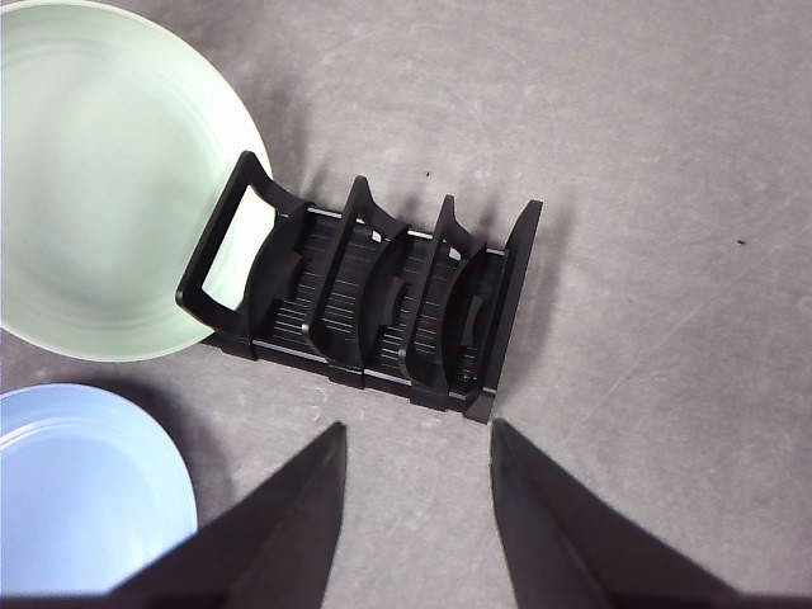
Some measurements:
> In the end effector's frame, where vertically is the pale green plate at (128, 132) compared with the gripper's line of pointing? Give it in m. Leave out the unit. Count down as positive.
-0.042
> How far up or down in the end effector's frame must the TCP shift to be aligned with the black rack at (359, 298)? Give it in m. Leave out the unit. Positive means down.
0.055
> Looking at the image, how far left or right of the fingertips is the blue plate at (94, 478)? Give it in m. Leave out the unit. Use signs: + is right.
-0.200
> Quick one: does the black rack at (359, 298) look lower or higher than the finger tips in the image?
Higher
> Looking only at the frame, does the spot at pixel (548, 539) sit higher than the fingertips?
Nope
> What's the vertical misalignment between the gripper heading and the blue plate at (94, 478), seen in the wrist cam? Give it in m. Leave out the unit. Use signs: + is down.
0.159
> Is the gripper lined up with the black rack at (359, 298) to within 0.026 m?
Nope
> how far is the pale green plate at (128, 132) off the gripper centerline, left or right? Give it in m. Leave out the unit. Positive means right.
-0.178
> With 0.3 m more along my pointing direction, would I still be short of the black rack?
Nope
